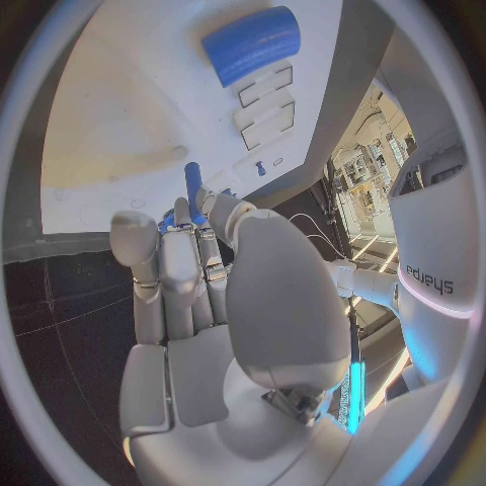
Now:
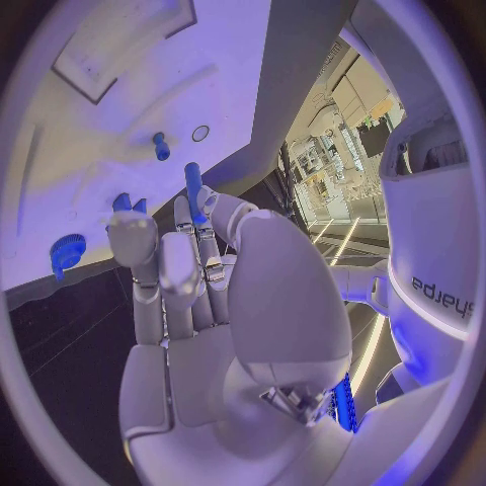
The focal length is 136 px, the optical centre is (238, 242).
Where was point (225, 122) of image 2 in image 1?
[289, 154]
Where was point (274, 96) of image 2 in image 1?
[320, 137]
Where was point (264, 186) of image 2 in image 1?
[310, 194]
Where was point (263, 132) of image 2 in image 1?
[312, 156]
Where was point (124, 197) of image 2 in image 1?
[226, 191]
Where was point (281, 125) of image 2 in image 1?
[325, 150]
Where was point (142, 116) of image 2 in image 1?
[252, 153]
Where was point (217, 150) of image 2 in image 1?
[281, 168]
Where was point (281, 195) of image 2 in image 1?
[325, 203]
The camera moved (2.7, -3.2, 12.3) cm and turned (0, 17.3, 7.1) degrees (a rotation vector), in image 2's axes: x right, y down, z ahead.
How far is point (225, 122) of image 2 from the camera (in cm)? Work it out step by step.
Match in image 1: (289, 154)
Lens distortion: too large to triangulate
Estimated depth ≈ 15.1 cm
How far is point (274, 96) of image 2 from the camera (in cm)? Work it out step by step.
Match in image 1: (320, 137)
Lens distortion: too large to triangulate
Estimated depth ≈ 15.3 cm
